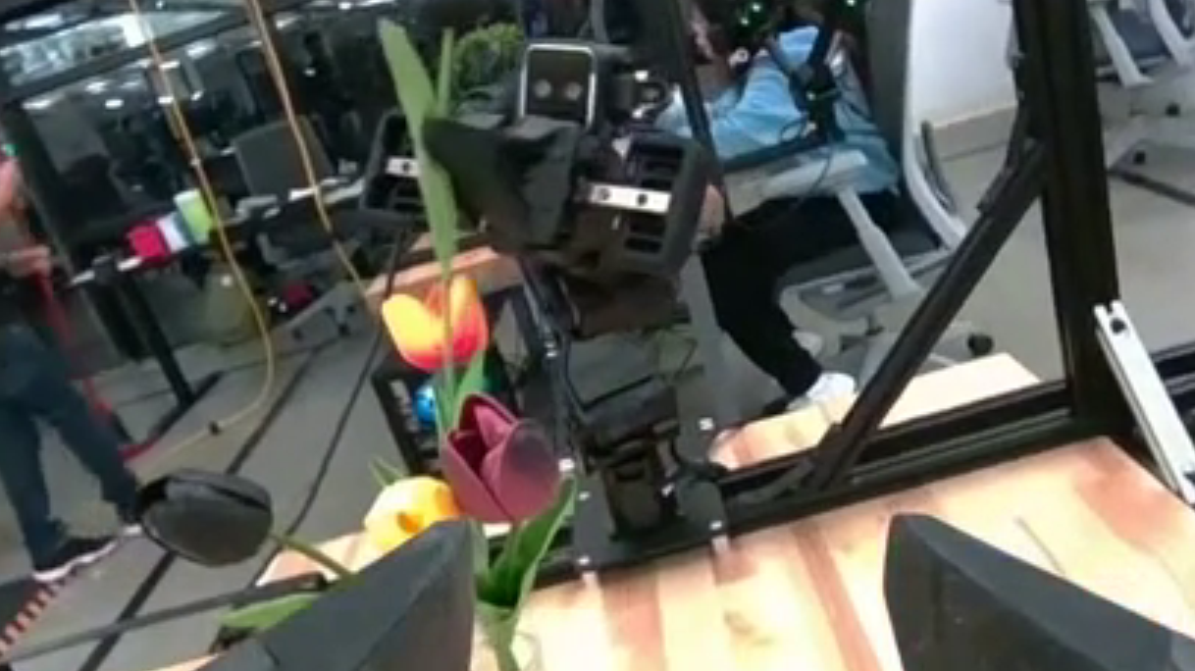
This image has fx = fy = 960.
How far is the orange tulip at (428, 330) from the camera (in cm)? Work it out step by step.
Actual span ≈ 4.7 cm
Endpoints: (392, 341), (482, 314)
Span in pixels = √((482 − 392)² + (341 − 314)²) = 94 px
Depth = focal length × actual span / span in pixels = 960 × 4.7 / 94 = 48.0 cm
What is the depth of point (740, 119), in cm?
216.8
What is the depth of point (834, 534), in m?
0.727
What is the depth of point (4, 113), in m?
4.585
